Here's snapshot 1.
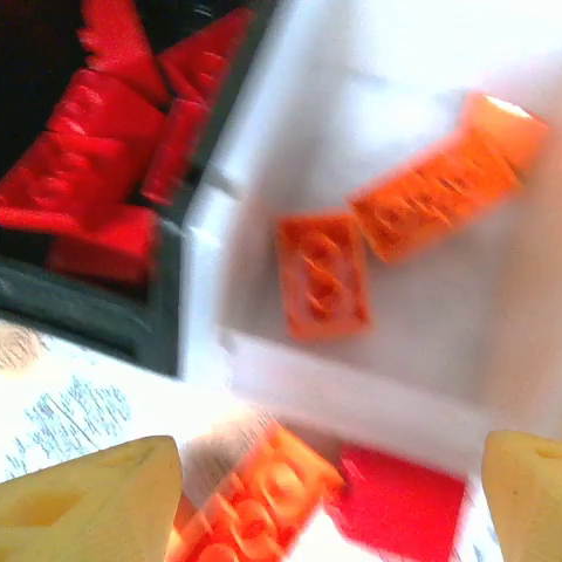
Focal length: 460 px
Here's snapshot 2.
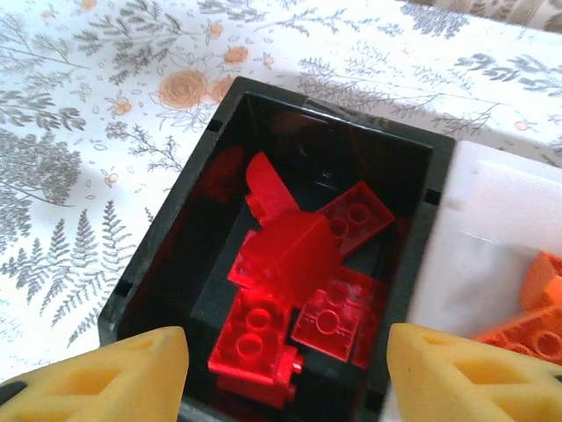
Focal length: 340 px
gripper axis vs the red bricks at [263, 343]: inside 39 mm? nope
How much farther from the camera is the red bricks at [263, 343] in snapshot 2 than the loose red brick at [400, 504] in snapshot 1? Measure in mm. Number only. 25
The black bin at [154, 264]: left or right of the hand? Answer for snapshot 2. left
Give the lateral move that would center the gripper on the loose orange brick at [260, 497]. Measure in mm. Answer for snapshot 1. 24 to the left
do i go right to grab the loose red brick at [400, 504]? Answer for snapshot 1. yep
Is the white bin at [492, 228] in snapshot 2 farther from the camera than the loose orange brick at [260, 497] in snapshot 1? yep
